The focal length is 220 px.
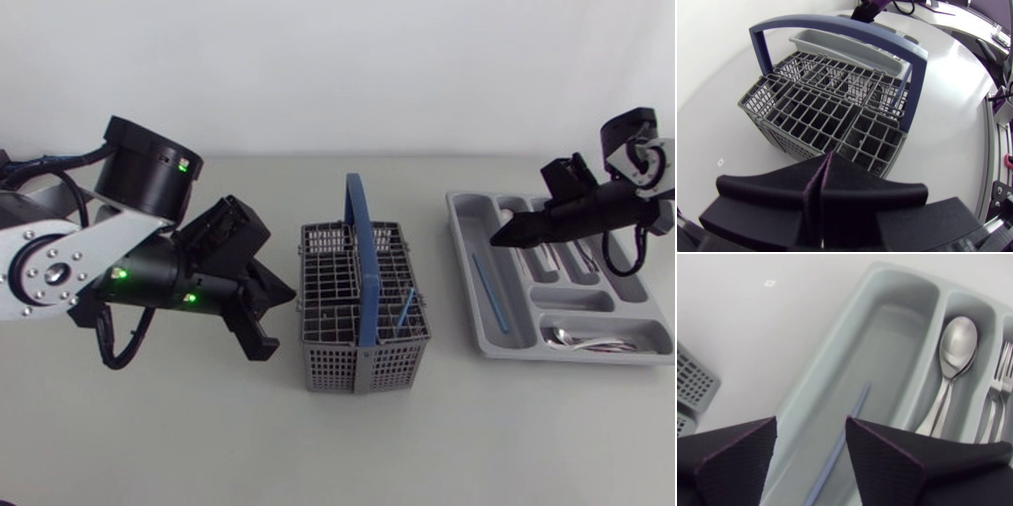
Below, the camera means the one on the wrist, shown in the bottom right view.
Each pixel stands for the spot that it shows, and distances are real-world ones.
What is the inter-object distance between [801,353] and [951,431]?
0.181m

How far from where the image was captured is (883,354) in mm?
233

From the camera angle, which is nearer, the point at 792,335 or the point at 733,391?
the point at 733,391

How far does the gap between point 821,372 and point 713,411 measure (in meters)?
0.146

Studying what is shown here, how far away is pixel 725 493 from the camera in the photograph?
6.0 centimetres

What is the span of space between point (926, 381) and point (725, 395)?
223 mm

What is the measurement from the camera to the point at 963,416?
0.581ft

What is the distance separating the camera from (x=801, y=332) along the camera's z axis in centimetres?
26.2

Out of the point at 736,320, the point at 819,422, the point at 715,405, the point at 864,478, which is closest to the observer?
the point at 864,478

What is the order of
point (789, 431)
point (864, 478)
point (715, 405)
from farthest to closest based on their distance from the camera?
point (715, 405) → point (789, 431) → point (864, 478)

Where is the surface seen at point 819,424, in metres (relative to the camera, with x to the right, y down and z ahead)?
(-0.024, 0.042, 0.206)

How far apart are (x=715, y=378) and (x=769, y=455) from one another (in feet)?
0.562

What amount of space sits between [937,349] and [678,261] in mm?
725

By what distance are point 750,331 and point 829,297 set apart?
0.386 ft

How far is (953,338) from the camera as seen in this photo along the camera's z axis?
0.667 ft

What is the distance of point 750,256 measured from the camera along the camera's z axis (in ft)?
1.219

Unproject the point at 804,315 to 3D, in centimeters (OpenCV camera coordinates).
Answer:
(-5.1, -8.4, 27.4)

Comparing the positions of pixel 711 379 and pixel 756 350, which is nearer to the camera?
pixel 711 379

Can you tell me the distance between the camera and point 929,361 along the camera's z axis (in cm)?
16.6

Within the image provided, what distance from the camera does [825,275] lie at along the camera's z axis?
30.8 cm

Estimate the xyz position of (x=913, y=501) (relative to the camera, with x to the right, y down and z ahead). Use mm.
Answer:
(22, 36, 57)

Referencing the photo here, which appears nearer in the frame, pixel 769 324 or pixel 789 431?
pixel 789 431

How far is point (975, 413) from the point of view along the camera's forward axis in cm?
17.1
